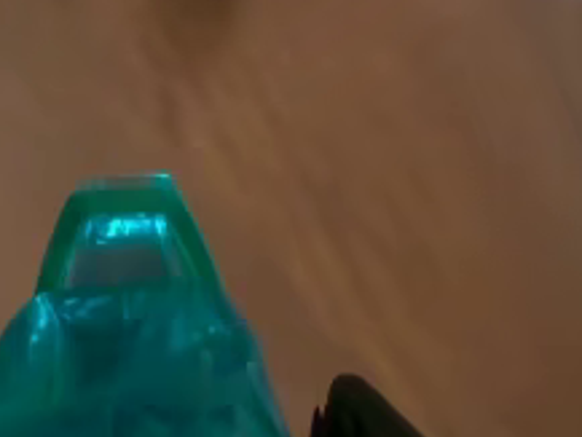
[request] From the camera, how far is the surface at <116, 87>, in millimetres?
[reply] Approximately 388 millimetres.
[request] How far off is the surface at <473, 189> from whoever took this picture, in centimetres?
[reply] Approximately 53.2 centimetres.
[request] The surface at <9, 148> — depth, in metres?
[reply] Approximately 0.371 metres.
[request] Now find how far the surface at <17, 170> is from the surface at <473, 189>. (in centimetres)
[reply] Approximately 27.3 centimetres.
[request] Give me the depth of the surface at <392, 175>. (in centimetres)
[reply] Approximately 49.6 centimetres.
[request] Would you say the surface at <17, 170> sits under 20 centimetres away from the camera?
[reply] No.
